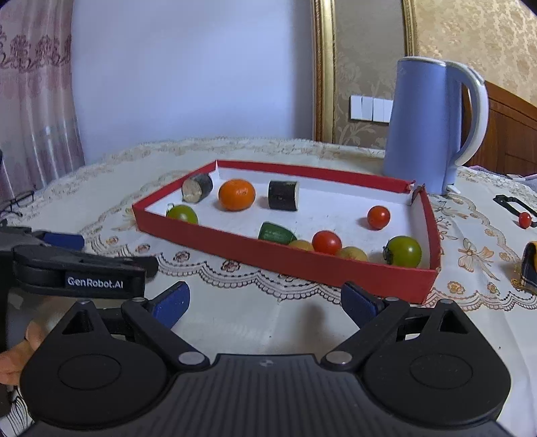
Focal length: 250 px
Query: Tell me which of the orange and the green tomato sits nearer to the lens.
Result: green tomato
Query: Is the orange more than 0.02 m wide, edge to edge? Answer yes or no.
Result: Yes
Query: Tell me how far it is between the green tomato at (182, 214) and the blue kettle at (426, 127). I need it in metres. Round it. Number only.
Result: 0.38
